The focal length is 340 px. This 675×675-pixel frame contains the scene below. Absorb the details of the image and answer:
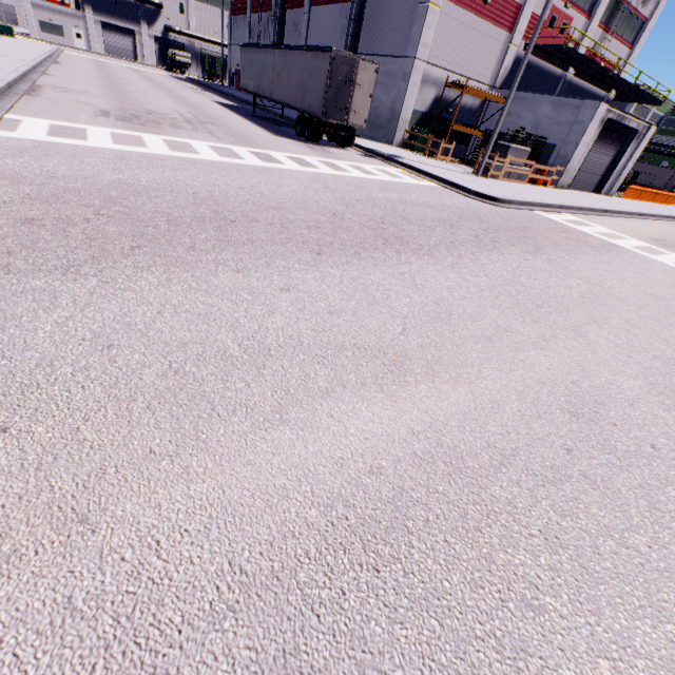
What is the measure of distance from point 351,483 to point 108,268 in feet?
12.5

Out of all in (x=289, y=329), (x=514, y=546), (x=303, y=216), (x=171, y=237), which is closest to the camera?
(x=514, y=546)

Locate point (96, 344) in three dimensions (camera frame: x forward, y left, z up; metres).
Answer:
(3.02, 2.15, -0.06)

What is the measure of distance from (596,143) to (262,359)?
1177 inches

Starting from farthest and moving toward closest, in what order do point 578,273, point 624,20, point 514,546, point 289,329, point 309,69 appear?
point 624,20 → point 309,69 → point 578,273 → point 289,329 → point 514,546

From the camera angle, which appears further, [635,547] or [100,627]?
[635,547]

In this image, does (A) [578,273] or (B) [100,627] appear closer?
(B) [100,627]

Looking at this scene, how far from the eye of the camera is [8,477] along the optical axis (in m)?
2.00

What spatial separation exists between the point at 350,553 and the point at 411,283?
431 cm

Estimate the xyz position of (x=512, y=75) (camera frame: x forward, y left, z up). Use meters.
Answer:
(25.45, -13.16, 19.77)

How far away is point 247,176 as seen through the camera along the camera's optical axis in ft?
30.1

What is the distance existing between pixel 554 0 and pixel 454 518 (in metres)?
35.6

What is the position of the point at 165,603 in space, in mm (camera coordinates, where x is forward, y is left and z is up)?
(1686, 861, -1330)

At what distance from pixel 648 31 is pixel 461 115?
20.9 meters

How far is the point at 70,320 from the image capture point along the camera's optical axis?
3203 millimetres

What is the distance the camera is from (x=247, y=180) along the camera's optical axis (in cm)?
880

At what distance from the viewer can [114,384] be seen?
8.87 ft

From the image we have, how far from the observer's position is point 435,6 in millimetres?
19812

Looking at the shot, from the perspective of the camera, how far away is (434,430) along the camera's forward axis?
9.84 feet

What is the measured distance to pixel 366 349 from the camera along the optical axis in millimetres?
3791

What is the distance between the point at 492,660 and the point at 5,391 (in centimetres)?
354

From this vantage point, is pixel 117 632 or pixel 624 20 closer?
pixel 117 632

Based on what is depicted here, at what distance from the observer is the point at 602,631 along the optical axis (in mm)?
1982
